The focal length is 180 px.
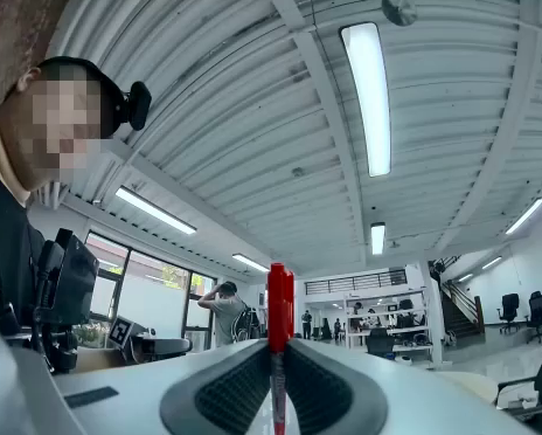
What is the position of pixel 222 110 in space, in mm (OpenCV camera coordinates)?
(-411, -924, 1430)

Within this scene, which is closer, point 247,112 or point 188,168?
point 247,112

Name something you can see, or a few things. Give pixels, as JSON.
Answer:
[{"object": "marker", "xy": [280, 301]}]

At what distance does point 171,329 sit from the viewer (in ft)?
10.559

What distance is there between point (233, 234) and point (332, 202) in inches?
62.85

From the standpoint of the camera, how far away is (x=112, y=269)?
2.684m

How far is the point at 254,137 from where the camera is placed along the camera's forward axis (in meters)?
1.651

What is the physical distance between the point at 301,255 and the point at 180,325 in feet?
11.106

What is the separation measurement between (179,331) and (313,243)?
146.22 inches

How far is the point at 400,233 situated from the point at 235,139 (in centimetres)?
324.9

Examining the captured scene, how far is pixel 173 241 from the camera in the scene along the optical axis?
11.670ft

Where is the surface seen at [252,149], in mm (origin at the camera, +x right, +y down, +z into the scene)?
(-181, -686, 1759)

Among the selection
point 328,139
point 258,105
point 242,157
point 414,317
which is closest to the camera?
point 258,105

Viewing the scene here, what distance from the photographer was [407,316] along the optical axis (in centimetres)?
527.3

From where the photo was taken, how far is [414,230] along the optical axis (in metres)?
2.846

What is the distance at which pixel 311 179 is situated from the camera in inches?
81.19

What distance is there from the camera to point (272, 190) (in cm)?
224.3

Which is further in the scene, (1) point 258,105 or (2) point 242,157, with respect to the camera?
(2) point 242,157
